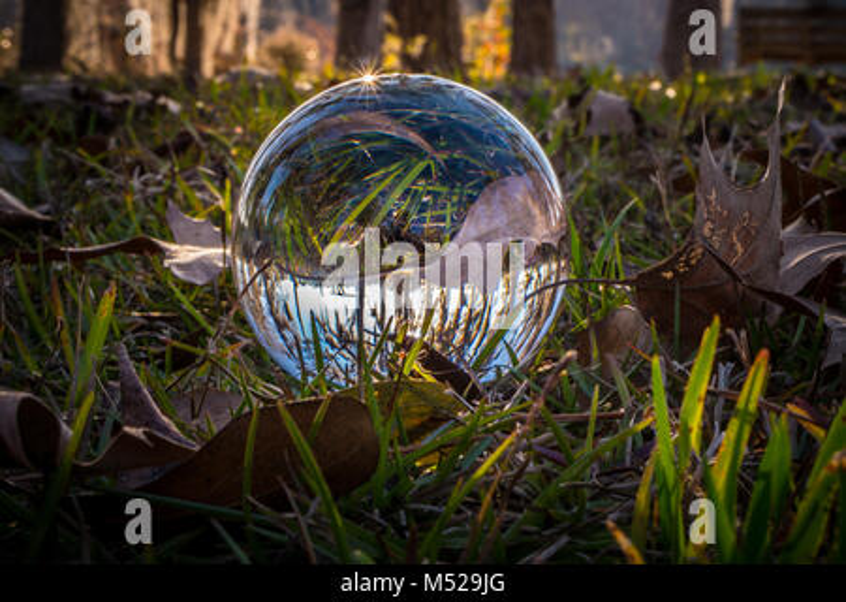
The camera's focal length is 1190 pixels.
Question: 40 millimeters wide hole, the glass ball at pixel (397, 234) pass or not
Answer: Nope

Question: what is distance of the curled dry leaf at pixel (730, 243) to the camera
Reply in plain English.
Answer: That's 296 millimeters.

Question: I want to know how far the glass ball at pixel (397, 234) is from the curled dry leaf at pixel (730, 243). Reply in plain English.
Answer: 83 millimeters or so.

